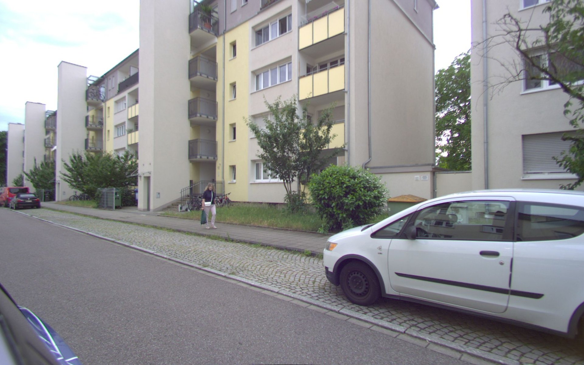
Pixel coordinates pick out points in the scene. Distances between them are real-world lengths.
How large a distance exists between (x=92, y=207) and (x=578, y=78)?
28.2 metres

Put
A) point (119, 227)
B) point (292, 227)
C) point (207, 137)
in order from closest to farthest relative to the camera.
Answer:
point (292, 227) < point (119, 227) < point (207, 137)

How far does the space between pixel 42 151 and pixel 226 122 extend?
166 feet

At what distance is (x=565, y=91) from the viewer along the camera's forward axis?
366 inches

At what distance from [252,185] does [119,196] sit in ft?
34.3

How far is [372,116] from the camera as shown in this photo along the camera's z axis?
1557 centimetres

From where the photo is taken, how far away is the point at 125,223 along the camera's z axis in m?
14.1

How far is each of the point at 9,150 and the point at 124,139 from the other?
56795 millimetres

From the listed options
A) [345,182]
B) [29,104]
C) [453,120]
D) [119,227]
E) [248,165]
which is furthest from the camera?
[29,104]

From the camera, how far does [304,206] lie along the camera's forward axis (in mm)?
13232

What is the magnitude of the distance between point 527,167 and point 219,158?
56.1 ft

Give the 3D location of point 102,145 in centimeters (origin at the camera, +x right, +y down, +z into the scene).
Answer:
(-2293, -437, 3772)

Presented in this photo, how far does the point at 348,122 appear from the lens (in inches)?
566

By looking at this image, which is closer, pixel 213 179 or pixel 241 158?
pixel 241 158

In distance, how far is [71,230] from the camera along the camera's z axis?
40.1 feet

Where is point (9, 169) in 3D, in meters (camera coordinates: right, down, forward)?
(-62.36, -2.59, 68.03)

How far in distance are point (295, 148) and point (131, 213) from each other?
12.6 m

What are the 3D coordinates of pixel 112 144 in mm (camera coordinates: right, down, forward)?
(-20679, -4266, 35767)

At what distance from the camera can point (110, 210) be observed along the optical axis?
2195 centimetres

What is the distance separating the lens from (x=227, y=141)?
20721 millimetres

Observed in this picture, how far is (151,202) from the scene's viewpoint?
19.4 m

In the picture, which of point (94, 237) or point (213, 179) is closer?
point (94, 237)

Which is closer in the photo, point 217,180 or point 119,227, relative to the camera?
point 119,227
